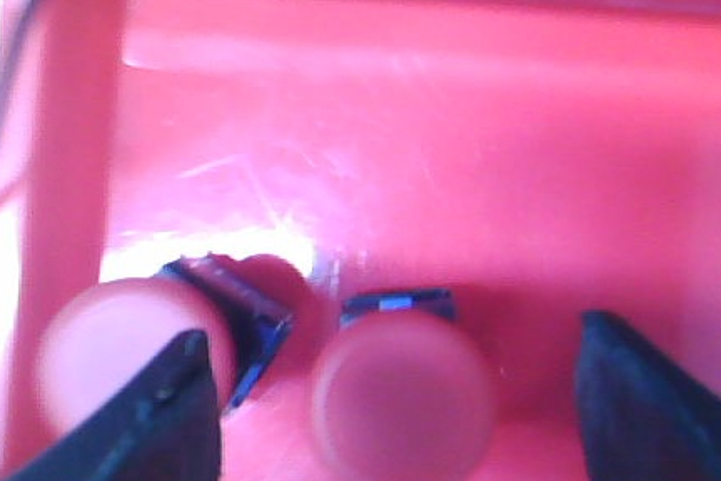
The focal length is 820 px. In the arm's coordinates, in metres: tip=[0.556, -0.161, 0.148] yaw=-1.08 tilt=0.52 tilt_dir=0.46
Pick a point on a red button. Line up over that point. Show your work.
Red button: at (403, 384)
Where the gripper would land: (403, 360)
Gap right in the image ≈ -0.001 m
Gap up in the image ≈ -0.005 m
Image right, in the arm's axes = (cos(yaw), sin(yaw)) = (cos(-1.08), sin(-1.08)) = (0.471, -0.882)
Image up, in the arm's axes = (-sin(yaw), cos(yaw)) = (0.882, 0.471)
Move = gap right × image right + gap up × image up = -0.001 × (0.471, -0.882) + (-0.005) × (0.882, 0.471) = (-0.005, -0.001) m
Target = tip + move = (0.556, -0.161) + (-0.005, -0.001) = (0.551, -0.162) m
Distance to move = √((-0.005)² + (-0.001)²) = 0.005 m
Lined up to begin with (within 0.02 m)? 0.005 < 0.02, so yes
